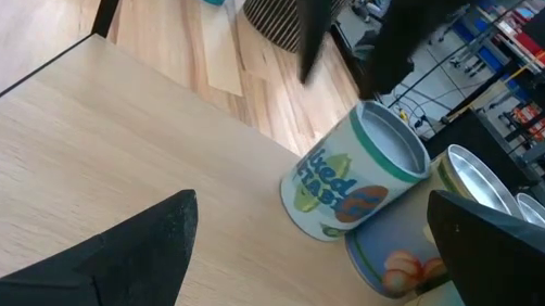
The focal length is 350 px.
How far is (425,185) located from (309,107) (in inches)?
10.38

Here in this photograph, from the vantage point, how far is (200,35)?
417mm

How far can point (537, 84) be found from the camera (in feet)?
7.426

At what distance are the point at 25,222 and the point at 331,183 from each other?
15.5 cm

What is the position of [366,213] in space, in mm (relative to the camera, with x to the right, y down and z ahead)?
(61, 39, 227)

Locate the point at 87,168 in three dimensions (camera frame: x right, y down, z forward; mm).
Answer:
(-95, 8, 185)

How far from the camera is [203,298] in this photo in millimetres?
175

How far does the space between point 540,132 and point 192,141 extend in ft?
9.779

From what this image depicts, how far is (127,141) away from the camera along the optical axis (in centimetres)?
21.1

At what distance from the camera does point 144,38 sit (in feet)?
1.158

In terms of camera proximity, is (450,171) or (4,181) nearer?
(4,181)

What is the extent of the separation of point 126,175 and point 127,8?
24.8 centimetres

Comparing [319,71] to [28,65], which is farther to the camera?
[319,71]

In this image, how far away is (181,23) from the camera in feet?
1.343

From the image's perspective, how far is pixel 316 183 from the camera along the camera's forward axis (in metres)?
0.222

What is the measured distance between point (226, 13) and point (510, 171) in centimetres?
205.3

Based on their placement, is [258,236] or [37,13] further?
[37,13]

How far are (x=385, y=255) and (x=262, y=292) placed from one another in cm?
8.8

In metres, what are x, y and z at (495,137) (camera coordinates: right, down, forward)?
(1.357, -0.095, 2.078)

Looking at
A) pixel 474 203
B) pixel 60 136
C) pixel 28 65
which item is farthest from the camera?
pixel 28 65

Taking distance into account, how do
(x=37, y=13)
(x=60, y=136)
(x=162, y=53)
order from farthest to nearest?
1. (x=162, y=53)
2. (x=37, y=13)
3. (x=60, y=136)

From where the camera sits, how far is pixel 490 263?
8.0 centimetres

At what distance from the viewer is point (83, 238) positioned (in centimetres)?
16.2
